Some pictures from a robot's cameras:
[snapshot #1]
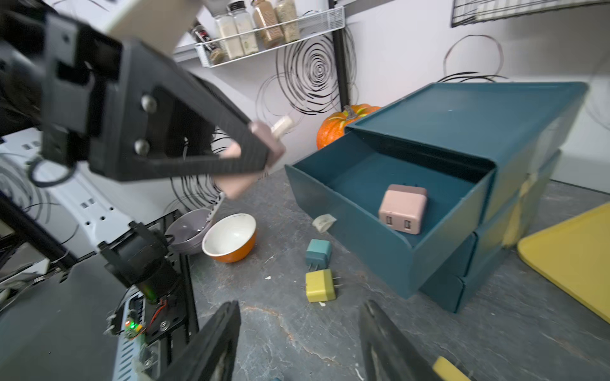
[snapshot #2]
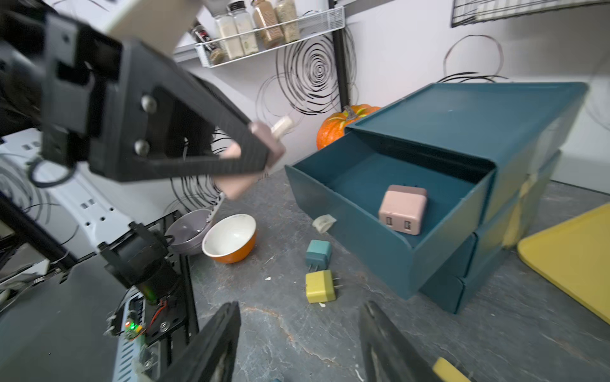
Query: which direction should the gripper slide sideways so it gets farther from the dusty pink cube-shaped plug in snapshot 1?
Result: left
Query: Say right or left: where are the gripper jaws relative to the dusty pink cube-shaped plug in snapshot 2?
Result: left
